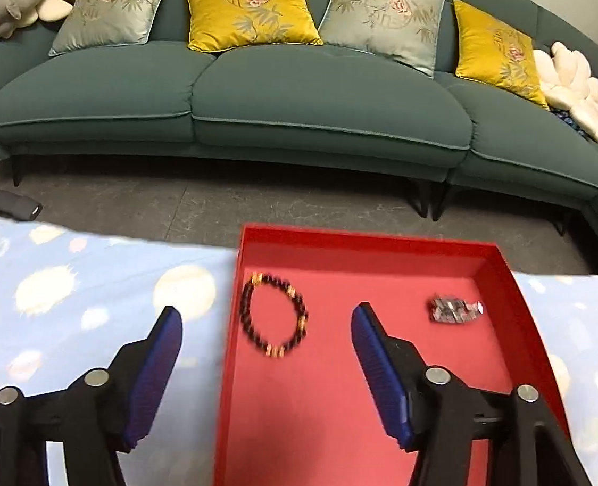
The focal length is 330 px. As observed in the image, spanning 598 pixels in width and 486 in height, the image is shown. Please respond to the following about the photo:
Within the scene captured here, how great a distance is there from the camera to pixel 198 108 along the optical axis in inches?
26.69

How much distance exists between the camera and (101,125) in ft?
2.17

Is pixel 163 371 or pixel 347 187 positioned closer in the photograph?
pixel 163 371

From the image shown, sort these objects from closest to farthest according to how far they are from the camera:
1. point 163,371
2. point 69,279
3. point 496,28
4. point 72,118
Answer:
point 163,371 < point 69,279 < point 72,118 < point 496,28

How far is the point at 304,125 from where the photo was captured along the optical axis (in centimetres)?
69.8

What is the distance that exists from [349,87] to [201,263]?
0.62 m

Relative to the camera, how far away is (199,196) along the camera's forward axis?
94.5 centimetres

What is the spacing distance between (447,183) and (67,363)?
995mm

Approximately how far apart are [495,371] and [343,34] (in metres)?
1.05

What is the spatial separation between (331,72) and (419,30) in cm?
44.6

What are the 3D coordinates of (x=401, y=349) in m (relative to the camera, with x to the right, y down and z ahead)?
(0.030, 0.031, 0.090)

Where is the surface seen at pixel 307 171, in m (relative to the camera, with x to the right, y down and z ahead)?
(0.030, -0.239, 1.093)

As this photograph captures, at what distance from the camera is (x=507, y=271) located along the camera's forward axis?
255 mm

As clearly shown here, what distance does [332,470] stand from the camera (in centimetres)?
17.3

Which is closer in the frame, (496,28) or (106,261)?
(106,261)

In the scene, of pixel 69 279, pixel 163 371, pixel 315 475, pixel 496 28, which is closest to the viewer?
pixel 163 371

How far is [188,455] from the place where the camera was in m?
0.17

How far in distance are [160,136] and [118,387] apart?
0.76 meters

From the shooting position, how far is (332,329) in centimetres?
24.9

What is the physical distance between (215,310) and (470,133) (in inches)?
30.71

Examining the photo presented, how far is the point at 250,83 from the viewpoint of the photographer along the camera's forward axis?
687 mm

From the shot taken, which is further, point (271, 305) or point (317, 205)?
point (317, 205)

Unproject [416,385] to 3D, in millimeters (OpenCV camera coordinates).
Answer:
(31, 37, 77)
